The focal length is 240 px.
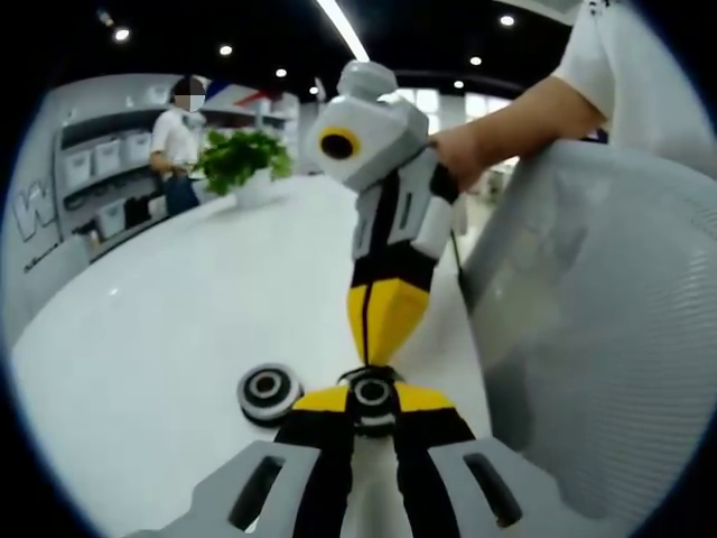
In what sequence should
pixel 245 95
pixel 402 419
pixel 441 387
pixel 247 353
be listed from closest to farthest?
pixel 402 419 < pixel 441 387 < pixel 247 353 < pixel 245 95

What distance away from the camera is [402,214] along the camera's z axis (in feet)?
0.440

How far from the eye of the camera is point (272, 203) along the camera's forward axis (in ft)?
2.502

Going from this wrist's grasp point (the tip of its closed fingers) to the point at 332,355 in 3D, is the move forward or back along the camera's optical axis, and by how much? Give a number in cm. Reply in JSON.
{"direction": "forward", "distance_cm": 5.8}

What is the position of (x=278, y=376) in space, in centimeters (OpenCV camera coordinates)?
(-5.4, 6.1, 13.1)

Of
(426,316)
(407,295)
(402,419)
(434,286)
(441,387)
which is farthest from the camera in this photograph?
(434,286)

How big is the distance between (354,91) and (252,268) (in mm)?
268

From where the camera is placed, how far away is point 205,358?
0.535 feet

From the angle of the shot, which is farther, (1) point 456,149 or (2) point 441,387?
(1) point 456,149

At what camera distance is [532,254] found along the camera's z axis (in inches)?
6.97

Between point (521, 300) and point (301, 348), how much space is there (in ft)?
0.621

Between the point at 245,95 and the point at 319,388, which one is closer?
the point at 319,388

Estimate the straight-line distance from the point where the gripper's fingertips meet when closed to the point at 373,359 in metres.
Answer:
0.016

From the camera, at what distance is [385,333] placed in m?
0.120

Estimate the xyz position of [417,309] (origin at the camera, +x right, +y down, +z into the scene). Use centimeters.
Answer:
(2.7, 1.8, 12.4)

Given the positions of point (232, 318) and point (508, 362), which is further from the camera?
point (232, 318)

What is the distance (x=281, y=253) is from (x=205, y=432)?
28.5cm

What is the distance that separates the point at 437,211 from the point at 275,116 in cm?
413.5

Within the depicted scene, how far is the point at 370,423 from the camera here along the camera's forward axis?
0.107 meters

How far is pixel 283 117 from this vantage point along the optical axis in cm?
329.2

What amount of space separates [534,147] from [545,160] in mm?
17

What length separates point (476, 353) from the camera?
0.544ft

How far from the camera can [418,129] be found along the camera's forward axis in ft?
0.424

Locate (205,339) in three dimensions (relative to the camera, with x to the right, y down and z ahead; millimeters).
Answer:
(-153, 60, 184)

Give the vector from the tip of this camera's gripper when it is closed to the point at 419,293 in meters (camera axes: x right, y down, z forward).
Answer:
(0.024, -0.050, 0.007)

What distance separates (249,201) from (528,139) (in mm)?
801

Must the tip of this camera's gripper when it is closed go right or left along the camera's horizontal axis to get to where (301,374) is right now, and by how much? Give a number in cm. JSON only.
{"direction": "left", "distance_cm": 5.0}
